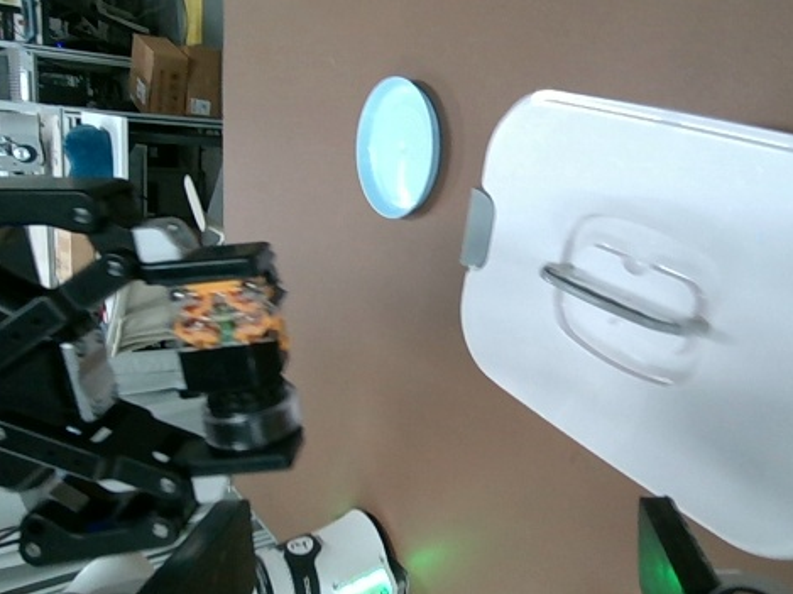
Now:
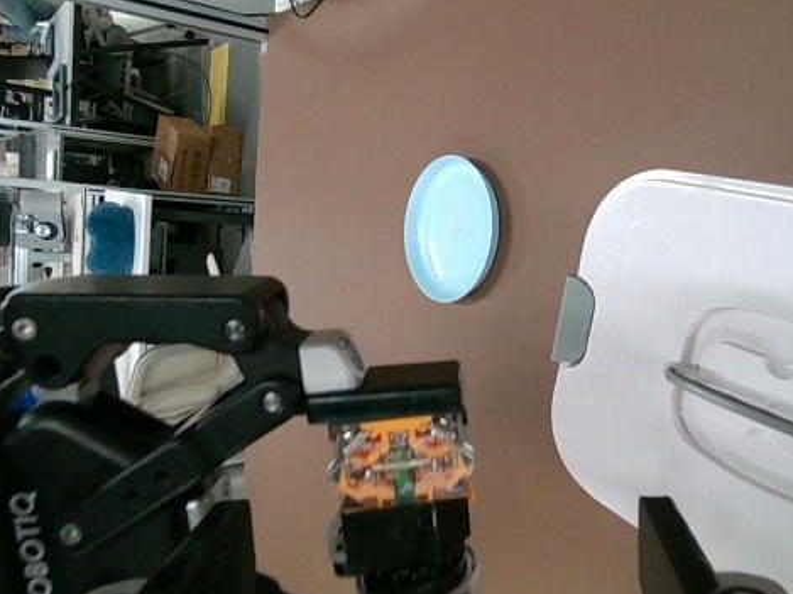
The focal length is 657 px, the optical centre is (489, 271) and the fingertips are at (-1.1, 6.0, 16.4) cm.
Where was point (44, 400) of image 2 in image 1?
out of view
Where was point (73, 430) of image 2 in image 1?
out of view
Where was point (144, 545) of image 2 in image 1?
[34, 375]
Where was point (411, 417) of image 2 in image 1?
[222, 280]
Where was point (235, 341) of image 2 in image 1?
[83, 223]
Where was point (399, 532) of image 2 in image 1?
[223, 365]
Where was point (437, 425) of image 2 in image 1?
[245, 287]
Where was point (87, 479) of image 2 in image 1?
out of view
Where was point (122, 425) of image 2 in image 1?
[12, 288]
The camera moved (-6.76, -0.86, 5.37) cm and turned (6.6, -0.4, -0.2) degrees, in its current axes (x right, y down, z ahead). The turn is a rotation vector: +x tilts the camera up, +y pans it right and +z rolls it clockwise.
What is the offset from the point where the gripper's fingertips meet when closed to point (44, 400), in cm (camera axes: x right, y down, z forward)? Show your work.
Match in image 1: out of view, so can't triangulate
Estimated depth ≈ 16.6 cm
Right of the camera ≈ -11.4 cm
Down from the camera ≈ 3.3 cm
Offset = (right, down, depth) - fingertips = (-11.4, 3.3, 16.6) - (-1.1, 6.0, 16.4) = (-10.3, -2.7, 0.2) cm
Would closing now pinch that exact spot? no
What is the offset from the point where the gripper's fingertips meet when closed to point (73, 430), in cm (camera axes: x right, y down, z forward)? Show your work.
Match in image 1: out of view, so can't triangulate
Estimated depth ≈ 16.2 cm
Right of the camera ≈ -10.4 cm
Down from the camera ≈ 4.0 cm
Offset = (right, down, depth) - fingertips = (-10.4, 4.0, 16.2) - (-1.1, 6.0, 16.4) = (-9.3, -2.0, -0.2) cm
Would closing now pinch that exact spot? no
